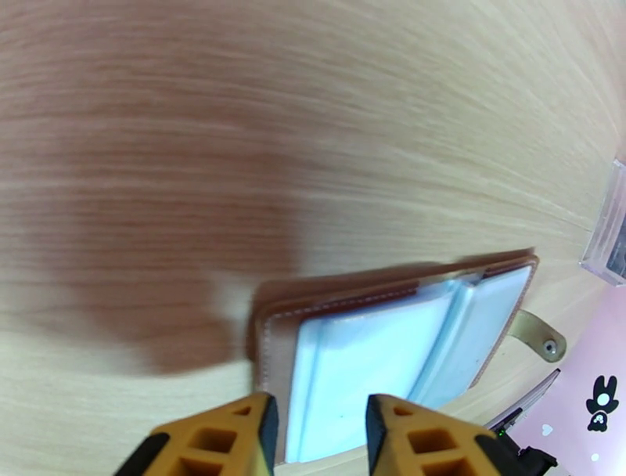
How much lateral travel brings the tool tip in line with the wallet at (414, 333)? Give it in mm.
right by 35
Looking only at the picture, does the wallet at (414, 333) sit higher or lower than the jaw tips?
higher
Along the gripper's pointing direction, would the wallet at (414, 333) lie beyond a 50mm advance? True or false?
false
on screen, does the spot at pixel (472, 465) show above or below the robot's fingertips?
below
